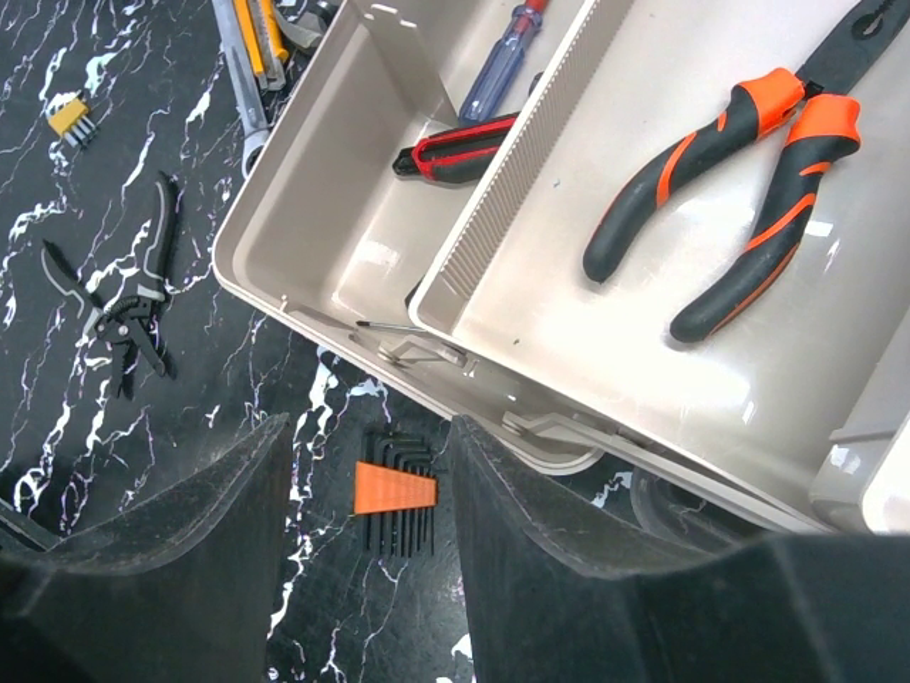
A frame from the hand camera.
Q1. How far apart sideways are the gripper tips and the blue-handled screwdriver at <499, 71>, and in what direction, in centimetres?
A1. right 9 centimetres

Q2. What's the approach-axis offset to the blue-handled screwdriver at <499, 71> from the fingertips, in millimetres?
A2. about 296 millimetres

